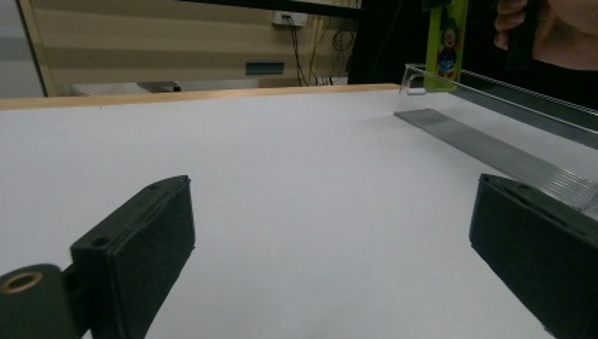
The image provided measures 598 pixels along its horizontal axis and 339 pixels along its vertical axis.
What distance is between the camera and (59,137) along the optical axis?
282mm

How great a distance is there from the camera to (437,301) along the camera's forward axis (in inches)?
7.15

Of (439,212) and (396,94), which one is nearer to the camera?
(439,212)

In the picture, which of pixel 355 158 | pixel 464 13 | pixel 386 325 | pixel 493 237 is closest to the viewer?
pixel 493 237

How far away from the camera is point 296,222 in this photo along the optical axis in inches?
8.90

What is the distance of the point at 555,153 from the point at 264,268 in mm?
313

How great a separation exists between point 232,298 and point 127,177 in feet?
0.468

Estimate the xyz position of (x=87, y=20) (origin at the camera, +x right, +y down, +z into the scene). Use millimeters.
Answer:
(-775, -545, 1121)

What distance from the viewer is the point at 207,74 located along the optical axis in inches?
57.12

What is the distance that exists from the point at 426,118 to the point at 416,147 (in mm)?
70

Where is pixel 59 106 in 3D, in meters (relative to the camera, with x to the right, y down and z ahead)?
(-0.299, -0.079, 0.381)

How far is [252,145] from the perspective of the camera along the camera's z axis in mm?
318

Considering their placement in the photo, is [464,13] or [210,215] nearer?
[210,215]

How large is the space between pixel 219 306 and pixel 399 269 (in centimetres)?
11.3

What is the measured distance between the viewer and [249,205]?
235 millimetres

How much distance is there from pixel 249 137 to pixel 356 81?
1.396 metres

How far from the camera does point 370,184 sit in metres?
0.286

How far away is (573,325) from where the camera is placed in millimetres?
66

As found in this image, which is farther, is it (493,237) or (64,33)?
(64,33)

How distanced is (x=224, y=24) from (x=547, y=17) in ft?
4.225

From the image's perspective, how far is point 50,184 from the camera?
225mm

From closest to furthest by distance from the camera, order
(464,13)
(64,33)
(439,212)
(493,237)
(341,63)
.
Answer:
(493,237) < (439,212) < (464,13) < (64,33) < (341,63)

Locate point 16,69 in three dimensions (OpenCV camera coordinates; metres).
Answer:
(-0.987, -0.351, 1.071)
